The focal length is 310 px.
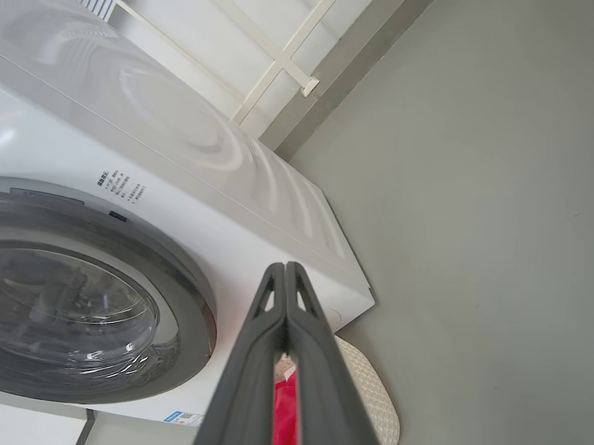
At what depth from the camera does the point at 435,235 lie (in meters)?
0.614

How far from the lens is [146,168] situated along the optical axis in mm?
366

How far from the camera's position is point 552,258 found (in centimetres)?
44.6

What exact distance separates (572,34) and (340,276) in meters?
0.644

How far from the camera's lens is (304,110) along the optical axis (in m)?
1.243

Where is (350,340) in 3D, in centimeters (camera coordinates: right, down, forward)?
(11.1, 24.8, 62.2)

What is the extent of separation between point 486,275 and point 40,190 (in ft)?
2.104

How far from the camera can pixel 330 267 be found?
0.555 m

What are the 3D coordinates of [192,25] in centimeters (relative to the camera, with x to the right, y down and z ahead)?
(-40.2, -75.3, 117.8)

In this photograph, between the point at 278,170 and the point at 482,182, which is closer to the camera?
the point at 482,182

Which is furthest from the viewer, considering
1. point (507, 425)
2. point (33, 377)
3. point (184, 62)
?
point (184, 62)

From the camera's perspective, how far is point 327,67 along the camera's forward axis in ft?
4.300

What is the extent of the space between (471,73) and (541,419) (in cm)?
73.7

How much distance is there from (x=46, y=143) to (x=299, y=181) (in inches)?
24.22

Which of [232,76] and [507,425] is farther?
[232,76]

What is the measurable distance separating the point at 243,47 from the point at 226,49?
7.0 centimetres

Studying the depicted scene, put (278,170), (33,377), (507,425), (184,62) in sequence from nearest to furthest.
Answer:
(507,425)
(33,377)
(278,170)
(184,62)

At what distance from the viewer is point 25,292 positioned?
0.452 meters

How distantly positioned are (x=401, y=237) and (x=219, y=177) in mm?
407

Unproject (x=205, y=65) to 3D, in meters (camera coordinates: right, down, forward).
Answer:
(-0.377, -0.640, 1.258)

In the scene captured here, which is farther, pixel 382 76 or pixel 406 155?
pixel 382 76

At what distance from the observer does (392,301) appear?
603 mm

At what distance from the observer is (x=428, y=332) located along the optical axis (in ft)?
1.704
